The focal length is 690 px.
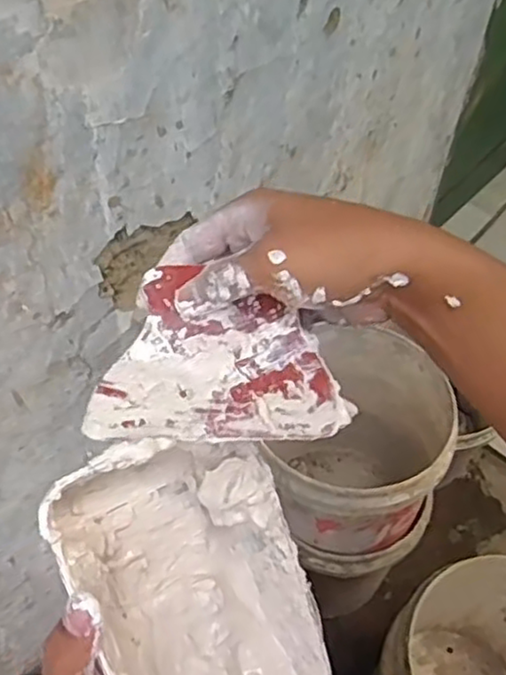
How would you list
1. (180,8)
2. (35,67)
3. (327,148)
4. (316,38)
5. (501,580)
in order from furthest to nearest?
(501,580) > (327,148) > (316,38) > (180,8) > (35,67)

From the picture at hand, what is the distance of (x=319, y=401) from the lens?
0.318 metres

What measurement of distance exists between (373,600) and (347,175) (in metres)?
0.948

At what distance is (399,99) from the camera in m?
0.999

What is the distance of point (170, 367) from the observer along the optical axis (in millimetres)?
346

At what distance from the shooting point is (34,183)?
524mm

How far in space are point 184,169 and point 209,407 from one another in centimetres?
39.3

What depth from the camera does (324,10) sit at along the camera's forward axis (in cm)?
70.7

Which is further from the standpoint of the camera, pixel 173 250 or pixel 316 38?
pixel 316 38

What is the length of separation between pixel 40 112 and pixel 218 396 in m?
0.279

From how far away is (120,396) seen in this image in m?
0.344

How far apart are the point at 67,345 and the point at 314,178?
1.334ft

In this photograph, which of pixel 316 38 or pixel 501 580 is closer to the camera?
pixel 316 38

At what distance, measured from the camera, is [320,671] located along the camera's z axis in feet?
1.223

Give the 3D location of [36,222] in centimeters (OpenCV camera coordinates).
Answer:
(-17.0, -9.0, 55.0)

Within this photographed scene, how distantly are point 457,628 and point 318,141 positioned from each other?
3.189 feet

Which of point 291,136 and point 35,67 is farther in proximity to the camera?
point 291,136

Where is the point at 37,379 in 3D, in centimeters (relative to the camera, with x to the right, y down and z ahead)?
(-20.6, 4.0, 66.5)

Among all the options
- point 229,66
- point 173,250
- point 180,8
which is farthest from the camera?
point 229,66

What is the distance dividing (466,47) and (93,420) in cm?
98.7

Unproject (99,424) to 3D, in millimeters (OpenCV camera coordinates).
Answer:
(-74, 42, 336)

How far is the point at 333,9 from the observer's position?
72.0 cm

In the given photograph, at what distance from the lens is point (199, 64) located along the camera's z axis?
60.2 cm
